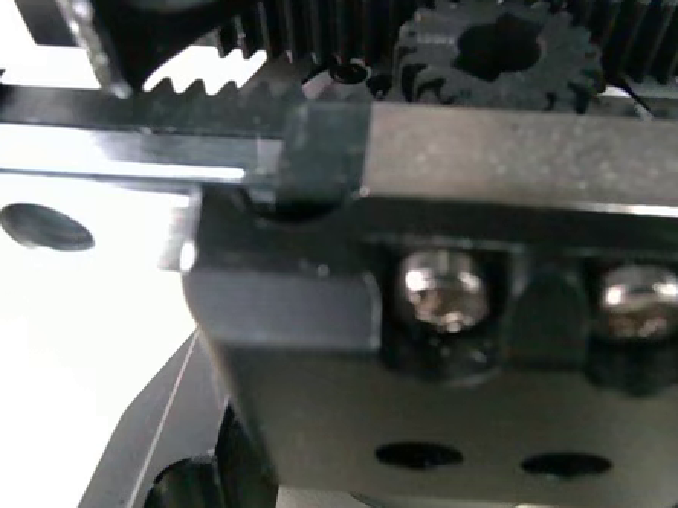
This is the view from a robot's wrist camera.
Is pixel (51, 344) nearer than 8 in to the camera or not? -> yes
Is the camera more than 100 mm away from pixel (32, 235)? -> no
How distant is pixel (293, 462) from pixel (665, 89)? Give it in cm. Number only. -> 6.0
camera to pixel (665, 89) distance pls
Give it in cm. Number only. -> 6.9
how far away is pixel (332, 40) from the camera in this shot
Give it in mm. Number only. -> 71
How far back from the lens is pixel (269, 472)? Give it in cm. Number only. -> 6.3
